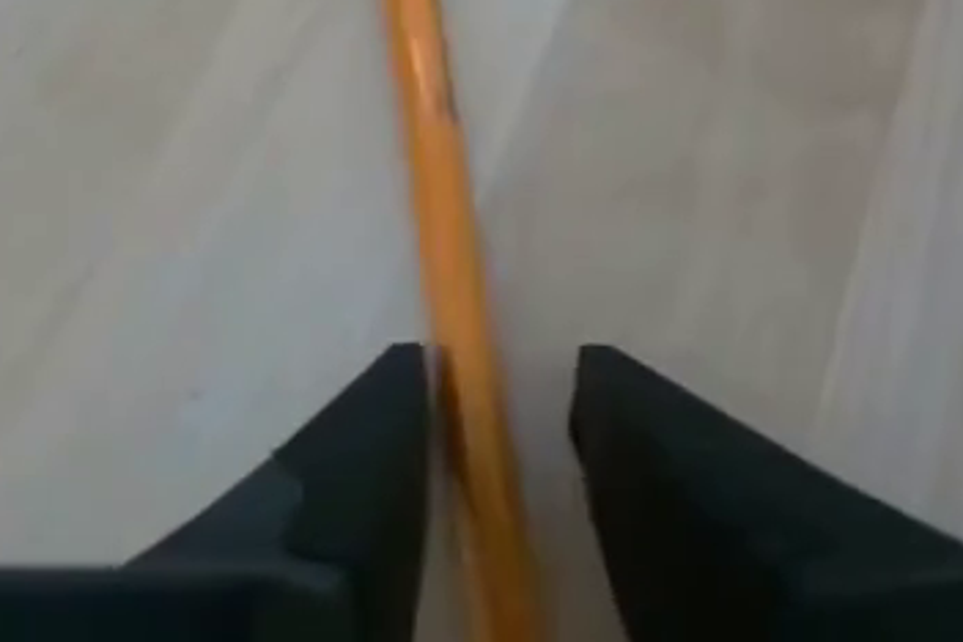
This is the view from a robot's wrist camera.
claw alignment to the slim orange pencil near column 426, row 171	Left 0.010 m, up 0.025 m
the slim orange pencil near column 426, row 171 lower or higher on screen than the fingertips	Higher
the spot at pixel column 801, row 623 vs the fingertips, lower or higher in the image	Lower
